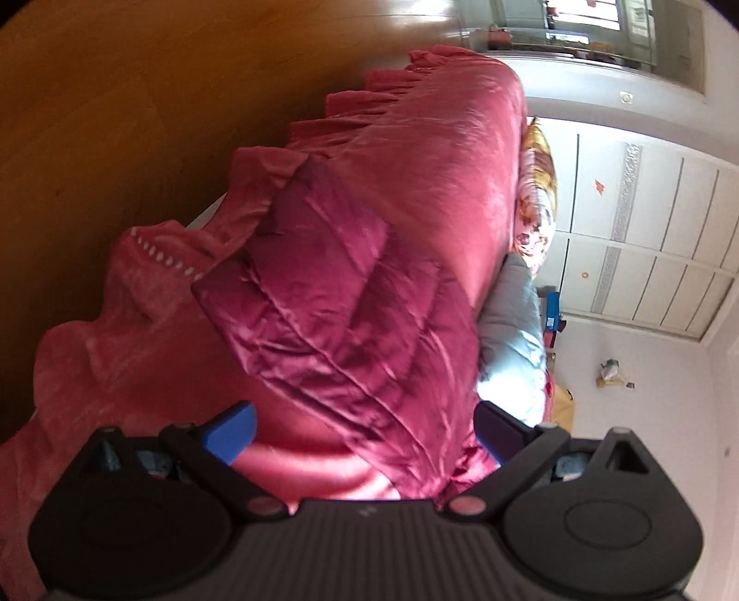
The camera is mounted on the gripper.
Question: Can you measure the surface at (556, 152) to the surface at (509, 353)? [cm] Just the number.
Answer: 202.1

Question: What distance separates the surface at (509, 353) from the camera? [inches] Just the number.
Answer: 11.0

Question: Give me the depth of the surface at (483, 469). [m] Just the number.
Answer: 0.360

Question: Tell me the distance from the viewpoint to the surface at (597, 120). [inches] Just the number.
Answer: 55.8

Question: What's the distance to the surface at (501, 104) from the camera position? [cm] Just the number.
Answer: 49.3

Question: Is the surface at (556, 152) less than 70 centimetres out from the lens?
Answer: No.

